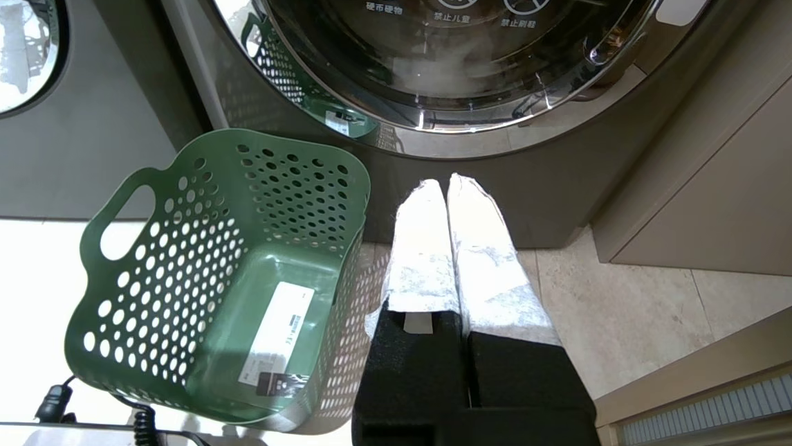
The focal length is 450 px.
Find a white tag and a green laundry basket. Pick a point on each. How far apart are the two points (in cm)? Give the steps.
White tag: pixel (291, 298), depth: about 81.2 cm
Green laundry basket: pixel (242, 253), depth: about 81.4 cm
Offset in the image plane: about 12.1 cm
Depth offset = 81.4 - 81.2 = 0.2 cm
Distance = sqrt(offset in the image plane^2 + depth offset^2) = sqrt(12.1^2 + 0.2^2) = 12.1 cm
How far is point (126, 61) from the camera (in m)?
0.57
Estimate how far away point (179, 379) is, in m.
0.68
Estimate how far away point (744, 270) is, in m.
0.91
